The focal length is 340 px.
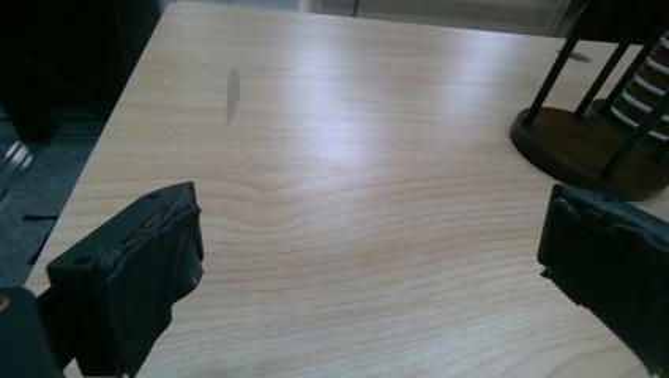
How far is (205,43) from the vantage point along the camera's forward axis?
1.077ft

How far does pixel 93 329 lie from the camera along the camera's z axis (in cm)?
5.7

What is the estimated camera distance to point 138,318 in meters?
0.065

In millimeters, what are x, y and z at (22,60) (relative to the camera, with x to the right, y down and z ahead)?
(-907, -375, 992)

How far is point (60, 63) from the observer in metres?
1.028

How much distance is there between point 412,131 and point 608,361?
172mm

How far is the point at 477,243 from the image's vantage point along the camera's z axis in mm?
176

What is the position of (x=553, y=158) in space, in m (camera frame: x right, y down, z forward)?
(0.148, -0.021, 0.231)

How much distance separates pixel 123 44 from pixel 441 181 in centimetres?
123.2

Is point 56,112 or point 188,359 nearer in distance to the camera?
point 188,359

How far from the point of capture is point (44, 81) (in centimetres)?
102.2

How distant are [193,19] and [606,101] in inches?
16.43

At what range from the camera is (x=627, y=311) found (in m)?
0.069

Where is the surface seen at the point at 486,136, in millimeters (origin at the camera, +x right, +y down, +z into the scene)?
(119, -41, 267)

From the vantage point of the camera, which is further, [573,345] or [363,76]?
[363,76]

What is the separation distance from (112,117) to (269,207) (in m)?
0.126

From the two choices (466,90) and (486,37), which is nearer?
(466,90)

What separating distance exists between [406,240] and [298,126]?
0.112m

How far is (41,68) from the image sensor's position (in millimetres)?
1014

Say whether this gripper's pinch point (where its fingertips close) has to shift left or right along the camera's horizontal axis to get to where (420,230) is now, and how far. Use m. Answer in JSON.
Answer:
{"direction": "right", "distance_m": 0.035}

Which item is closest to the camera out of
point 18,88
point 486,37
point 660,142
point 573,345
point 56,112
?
point 573,345

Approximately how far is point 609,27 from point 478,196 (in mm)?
1591

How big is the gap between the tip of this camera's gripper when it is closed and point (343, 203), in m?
0.073

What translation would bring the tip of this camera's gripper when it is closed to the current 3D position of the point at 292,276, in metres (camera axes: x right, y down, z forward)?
(-0.028, 0.035, 0.034)

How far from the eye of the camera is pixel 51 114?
1.121 metres

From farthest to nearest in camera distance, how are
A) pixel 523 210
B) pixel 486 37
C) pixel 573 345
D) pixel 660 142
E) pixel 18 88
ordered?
pixel 18 88, pixel 486 37, pixel 660 142, pixel 523 210, pixel 573 345

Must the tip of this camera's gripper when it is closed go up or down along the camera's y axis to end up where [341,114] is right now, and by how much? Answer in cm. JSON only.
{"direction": "up", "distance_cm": 5.9}
